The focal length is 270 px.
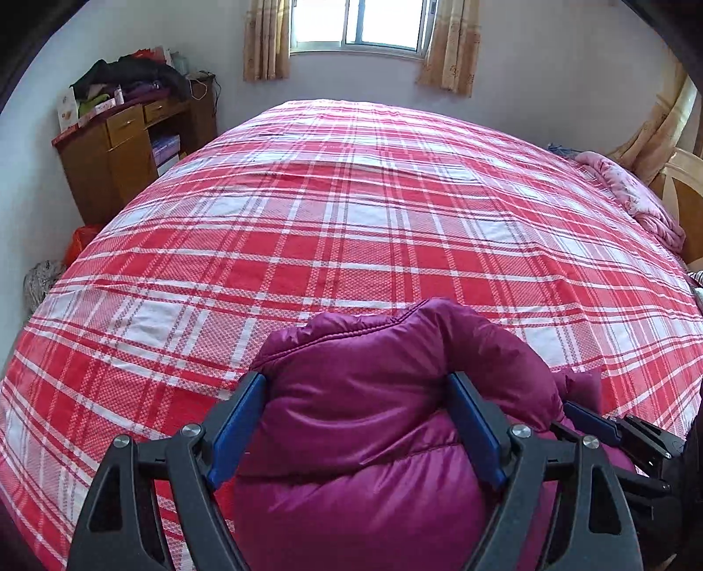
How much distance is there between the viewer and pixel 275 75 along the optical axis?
4.669 ft

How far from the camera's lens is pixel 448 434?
0.093 metres

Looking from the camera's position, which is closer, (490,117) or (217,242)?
(217,242)

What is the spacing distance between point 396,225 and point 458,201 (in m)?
0.140

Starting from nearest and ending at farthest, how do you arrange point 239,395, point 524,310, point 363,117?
point 239,395, point 524,310, point 363,117

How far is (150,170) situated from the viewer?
1176 millimetres

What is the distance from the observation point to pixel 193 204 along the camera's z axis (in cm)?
32.4

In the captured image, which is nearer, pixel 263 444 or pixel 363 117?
pixel 263 444

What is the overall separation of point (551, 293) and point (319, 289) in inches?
10.28

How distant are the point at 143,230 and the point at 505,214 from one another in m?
0.538

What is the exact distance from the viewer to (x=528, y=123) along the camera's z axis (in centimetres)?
148.5

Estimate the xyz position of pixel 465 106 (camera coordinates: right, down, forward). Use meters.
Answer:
(0.872, -1.513, 1.554)

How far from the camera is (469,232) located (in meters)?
0.316

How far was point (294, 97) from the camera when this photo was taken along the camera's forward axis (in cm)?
164.8

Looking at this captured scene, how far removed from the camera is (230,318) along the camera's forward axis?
20.6 cm

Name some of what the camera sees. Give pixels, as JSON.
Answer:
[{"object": "curtained window", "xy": [358, 24]}, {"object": "pink quilt", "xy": [633, 193]}, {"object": "red bag", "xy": [81, 244]}, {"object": "wooden cabinet", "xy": [128, 149]}]

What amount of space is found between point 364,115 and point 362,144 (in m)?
0.392

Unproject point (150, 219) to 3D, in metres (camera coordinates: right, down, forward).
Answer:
(-0.297, -0.122, 0.301)
